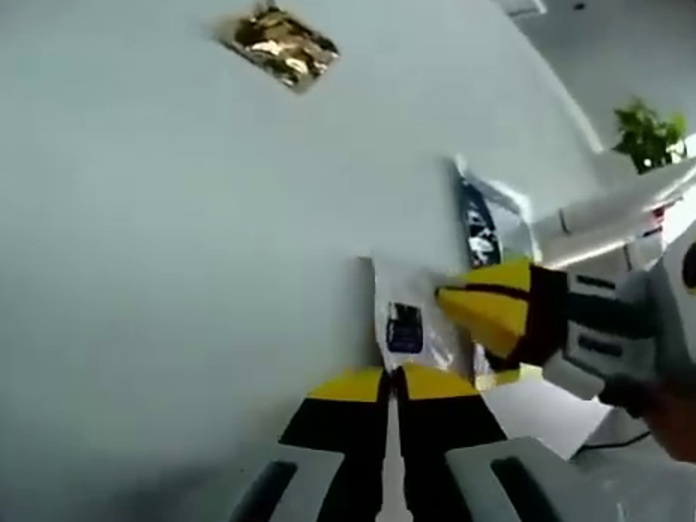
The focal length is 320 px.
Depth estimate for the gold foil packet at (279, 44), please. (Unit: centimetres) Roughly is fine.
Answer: Around 15 cm.
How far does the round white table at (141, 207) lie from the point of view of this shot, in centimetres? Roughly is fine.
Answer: The round white table at (141, 207) sits about 10 cm away.
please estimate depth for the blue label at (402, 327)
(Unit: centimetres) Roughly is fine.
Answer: 14 cm from the camera.
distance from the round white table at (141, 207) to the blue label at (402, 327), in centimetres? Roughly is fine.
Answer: approx 12 cm
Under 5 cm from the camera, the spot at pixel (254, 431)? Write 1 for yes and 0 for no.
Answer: 0
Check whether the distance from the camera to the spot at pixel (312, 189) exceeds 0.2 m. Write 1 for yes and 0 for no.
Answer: 0
